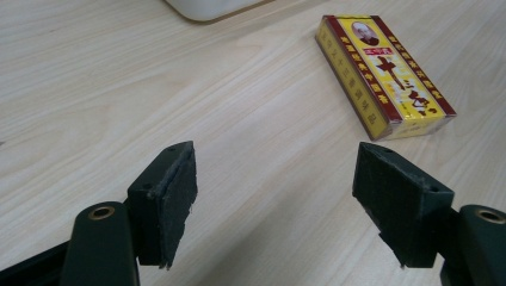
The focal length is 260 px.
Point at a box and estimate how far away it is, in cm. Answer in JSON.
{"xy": [402, 109], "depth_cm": 17.6}
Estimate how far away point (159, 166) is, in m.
0.079
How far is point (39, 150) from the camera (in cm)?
14.8
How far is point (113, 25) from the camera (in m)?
0.214
